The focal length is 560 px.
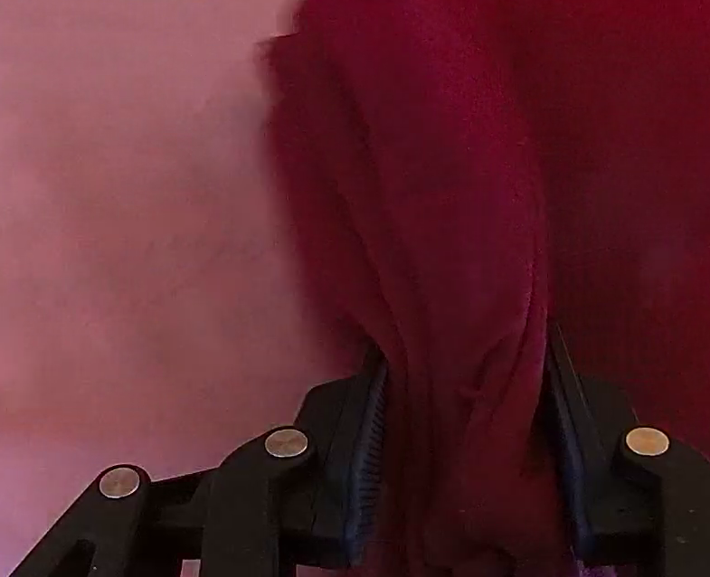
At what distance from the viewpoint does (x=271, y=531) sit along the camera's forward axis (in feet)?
0.21

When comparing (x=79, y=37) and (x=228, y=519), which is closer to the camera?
(x=228, y=519)

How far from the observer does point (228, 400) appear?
0.547 ft

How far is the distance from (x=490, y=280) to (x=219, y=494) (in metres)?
0.06

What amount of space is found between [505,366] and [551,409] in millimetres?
11

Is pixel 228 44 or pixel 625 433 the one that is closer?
pixel 625 433

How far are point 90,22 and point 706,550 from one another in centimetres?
28.7

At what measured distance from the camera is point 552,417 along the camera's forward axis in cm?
8.7

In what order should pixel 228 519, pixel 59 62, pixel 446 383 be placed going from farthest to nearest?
pixel 59 62 → pixel 446 383 → pixel 228 519

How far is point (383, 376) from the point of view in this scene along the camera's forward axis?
0.11 metres

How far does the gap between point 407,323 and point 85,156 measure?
0.493 feet

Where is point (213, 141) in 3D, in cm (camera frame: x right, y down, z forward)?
(-5.9, -5.7, 21.6)

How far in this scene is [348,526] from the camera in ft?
0.23

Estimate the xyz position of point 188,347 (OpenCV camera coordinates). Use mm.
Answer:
(-53, 20, 171)

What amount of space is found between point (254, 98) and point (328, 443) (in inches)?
7.52

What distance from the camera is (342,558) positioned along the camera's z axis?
0.07 m

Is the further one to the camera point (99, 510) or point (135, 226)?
point (135, 226)

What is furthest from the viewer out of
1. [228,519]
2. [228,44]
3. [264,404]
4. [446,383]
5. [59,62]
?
[228,44]

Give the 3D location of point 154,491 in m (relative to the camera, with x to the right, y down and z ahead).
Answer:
(-0.032, 0.032, 0.078)

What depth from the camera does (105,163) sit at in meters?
0.19

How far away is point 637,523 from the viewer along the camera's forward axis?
6.3 cm

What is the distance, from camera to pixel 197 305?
0.18 m

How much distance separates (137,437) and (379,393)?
89 millimetres
